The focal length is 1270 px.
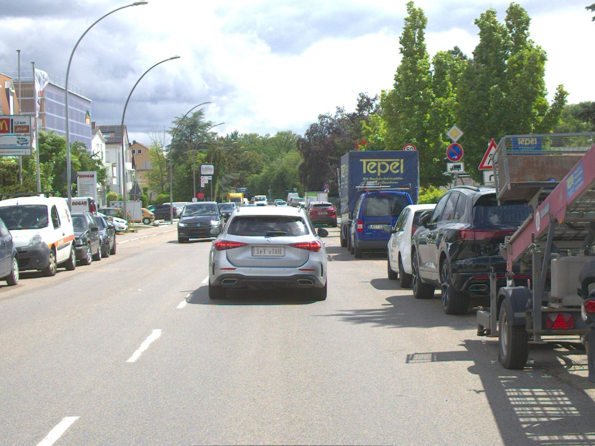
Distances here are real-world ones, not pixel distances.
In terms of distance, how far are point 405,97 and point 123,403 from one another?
168 ft

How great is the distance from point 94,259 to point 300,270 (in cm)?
1605

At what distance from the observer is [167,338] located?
1416 cm

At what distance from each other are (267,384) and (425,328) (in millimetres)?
4986

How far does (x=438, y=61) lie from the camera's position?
196 ft

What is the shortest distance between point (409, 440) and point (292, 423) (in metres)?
0.97

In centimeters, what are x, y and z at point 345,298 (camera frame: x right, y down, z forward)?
(76, 118, 2012)

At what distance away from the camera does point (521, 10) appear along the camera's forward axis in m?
53.7

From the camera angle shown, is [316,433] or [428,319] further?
[428,319]

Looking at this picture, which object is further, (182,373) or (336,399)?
(182,373)

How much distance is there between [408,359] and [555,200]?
7.33 ft

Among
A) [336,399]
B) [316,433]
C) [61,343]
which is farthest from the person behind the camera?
[61,343]

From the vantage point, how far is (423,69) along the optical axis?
5973 cm

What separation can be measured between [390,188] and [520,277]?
2065cm

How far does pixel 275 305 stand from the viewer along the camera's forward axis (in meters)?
18.8

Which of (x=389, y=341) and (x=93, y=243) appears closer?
(x=389, y=341)

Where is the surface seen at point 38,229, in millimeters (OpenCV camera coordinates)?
(-5722, 145, 28123)

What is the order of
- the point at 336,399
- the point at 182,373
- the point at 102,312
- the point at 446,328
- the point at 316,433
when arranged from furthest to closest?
1. the point at 102,312
2. the point at 446,328
3. the point at 182,373
4. the point at 336,399
5. the point at 316,433

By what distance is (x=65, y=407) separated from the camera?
9.44m

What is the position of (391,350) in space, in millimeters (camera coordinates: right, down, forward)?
(972, 1316, 13274)

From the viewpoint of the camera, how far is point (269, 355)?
12.8 m

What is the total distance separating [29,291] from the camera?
74.6 ft

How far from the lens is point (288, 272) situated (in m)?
18.2
